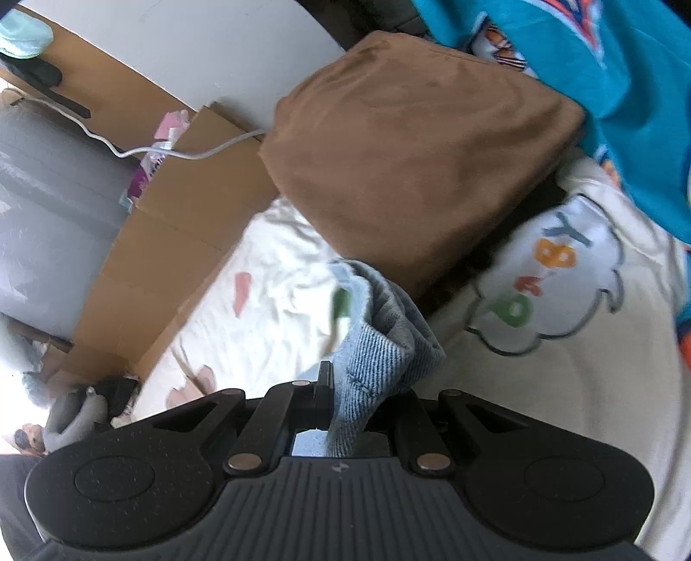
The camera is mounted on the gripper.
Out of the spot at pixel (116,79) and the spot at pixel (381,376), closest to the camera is the spot at pixel (381,376).
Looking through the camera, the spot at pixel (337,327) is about 356 millimetres away.
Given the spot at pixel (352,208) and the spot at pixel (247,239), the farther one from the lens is the spot at pixel (247,239).
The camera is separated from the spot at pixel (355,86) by 324 millimetres.
